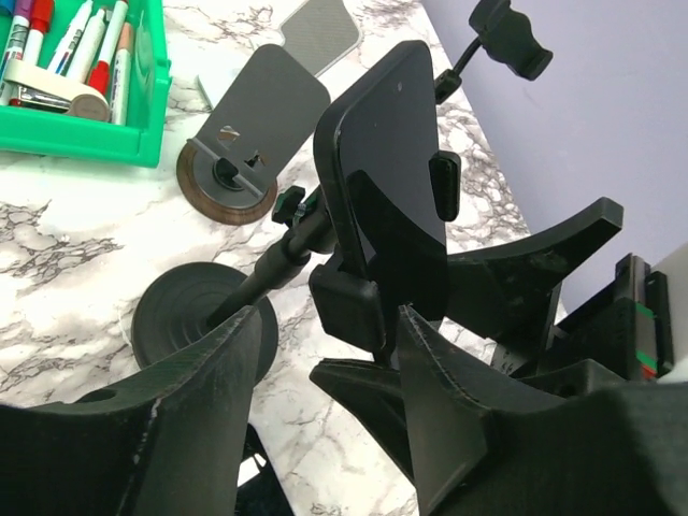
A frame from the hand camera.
**Which is nearer to the camera, would you say: the spot at (412, 375) or the spot at (380, 419)?**
spot at (412, 375)

**Looking at this photo, is the spot at (624, 243) farther from the camera than the spot at (382, 399)? True or false?**
True

**How long would a straight line from the spot at (380, 419) to the spot at (382, 399) be? Use inches. Number only.**
0.6

**What depth would a depth sensor at the camera report for the spot at (464, 45)? Use inches. Number only.**
26.9

